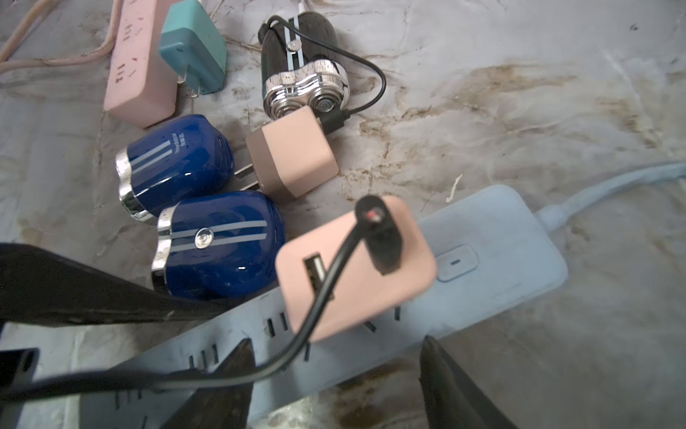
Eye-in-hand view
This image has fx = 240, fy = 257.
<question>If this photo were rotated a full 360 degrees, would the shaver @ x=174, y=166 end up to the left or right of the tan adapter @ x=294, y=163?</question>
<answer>left</answer>
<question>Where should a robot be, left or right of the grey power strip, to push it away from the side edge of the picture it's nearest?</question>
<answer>right</answer>
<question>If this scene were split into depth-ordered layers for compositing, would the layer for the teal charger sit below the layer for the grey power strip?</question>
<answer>yes</answer>
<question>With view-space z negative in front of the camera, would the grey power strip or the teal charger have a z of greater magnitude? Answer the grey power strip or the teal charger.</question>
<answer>the teal charger</answer>
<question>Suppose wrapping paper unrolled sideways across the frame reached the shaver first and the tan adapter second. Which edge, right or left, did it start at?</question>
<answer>left</answer>
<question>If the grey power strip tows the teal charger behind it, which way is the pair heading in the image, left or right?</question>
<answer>right</answer>
